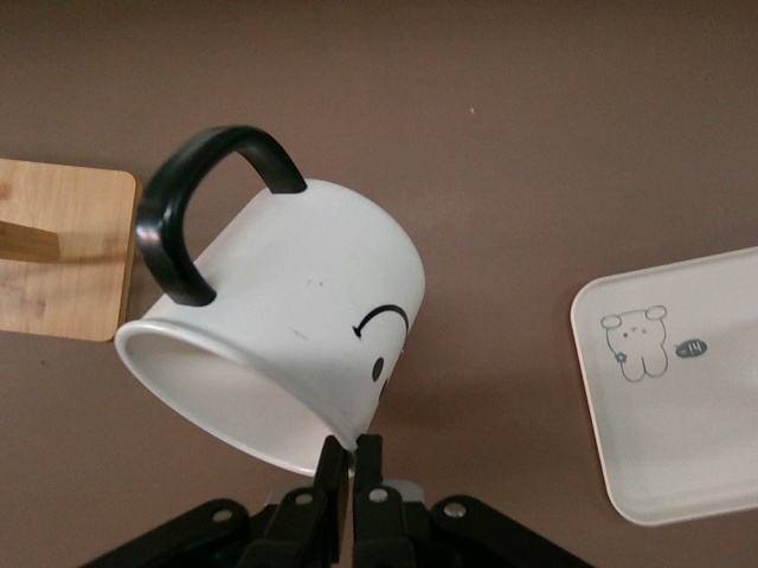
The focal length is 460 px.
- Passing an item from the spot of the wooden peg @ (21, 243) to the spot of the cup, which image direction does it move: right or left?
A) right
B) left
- A)
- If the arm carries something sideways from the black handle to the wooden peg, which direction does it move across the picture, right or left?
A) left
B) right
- A)
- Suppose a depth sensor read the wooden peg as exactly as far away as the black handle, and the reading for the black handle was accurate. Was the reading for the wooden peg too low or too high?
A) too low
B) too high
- A)
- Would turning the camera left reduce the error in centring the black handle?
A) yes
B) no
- A)
